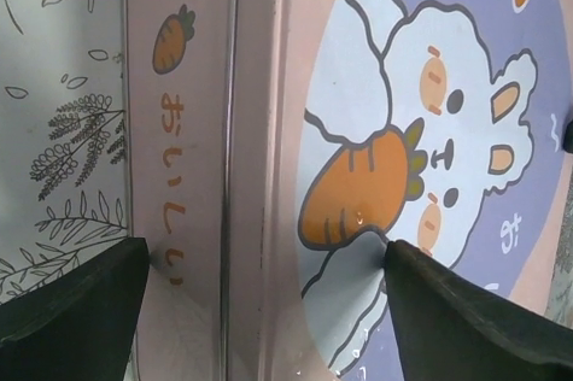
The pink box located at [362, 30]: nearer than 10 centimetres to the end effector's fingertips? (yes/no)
Yes
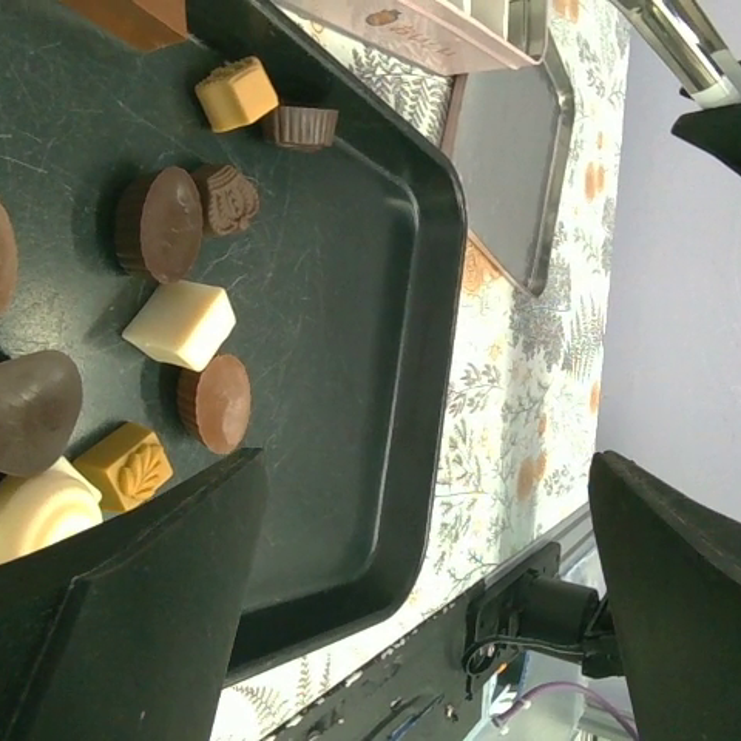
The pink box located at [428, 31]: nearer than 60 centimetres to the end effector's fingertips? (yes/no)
Yes
